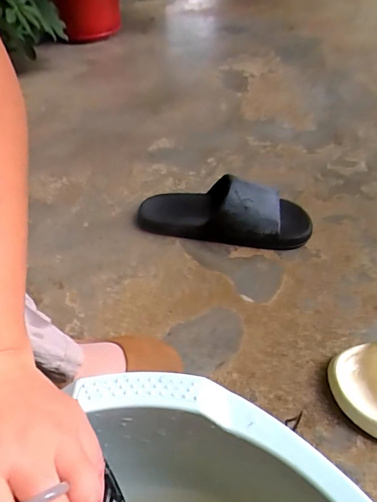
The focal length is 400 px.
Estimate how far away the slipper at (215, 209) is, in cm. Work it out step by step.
Edges: (140, 204), (313, 228)
Physical span parallel to the image plane ≈ 26.7 cm
Span in pixels = √((313 - 140)² + (228 - 204)²) = 175 px
Depth = focal length × physical span / span in pixels = 400 × 26.7 / 175 = 61.0 cm
